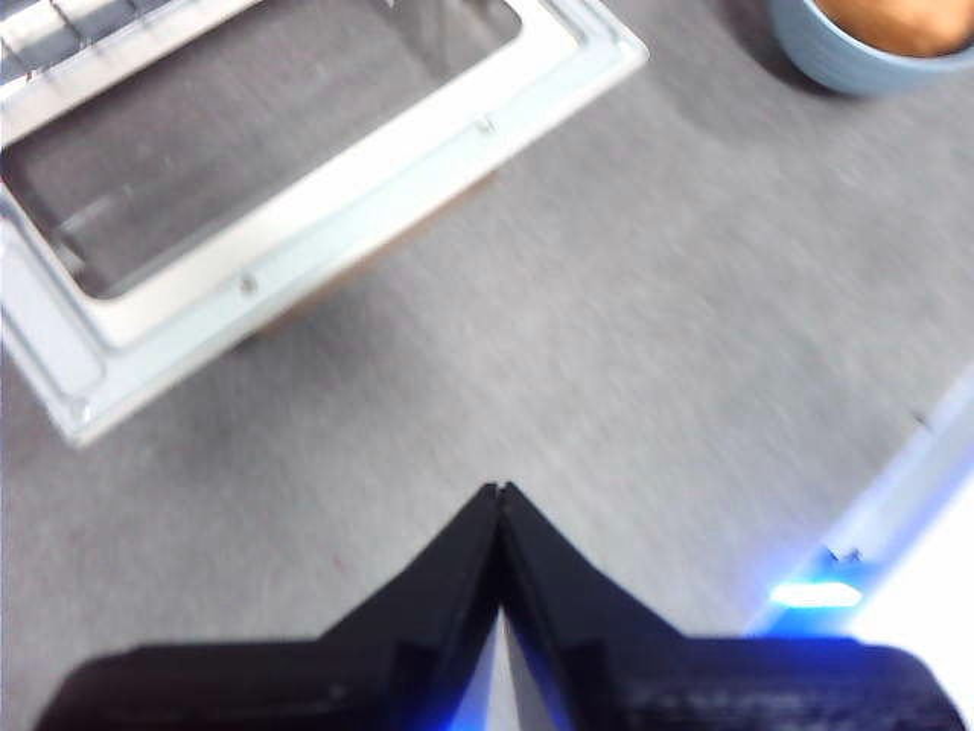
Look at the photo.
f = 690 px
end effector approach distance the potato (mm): 272
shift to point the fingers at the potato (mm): 196 right / 109 up
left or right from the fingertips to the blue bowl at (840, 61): right
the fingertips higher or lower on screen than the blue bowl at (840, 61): lower
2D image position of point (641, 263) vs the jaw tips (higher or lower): higher
